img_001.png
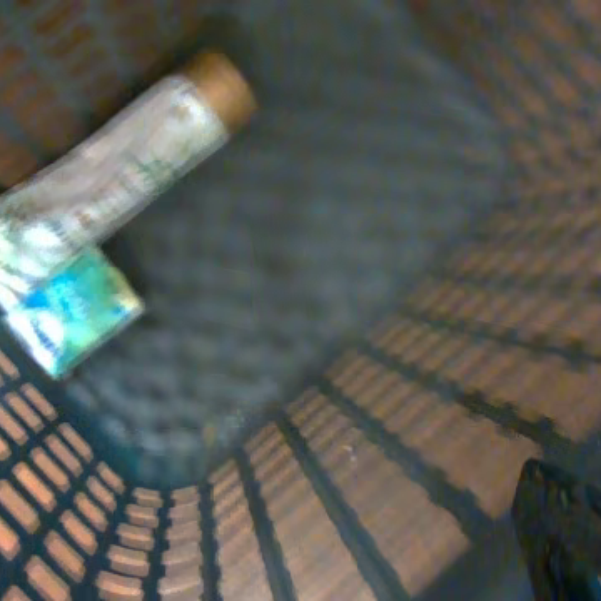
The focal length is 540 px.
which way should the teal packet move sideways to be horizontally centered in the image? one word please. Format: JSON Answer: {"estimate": "right"}
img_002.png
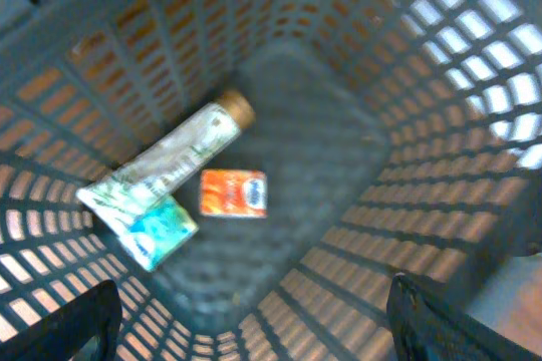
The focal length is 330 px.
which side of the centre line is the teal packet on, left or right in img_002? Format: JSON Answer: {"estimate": "left"}
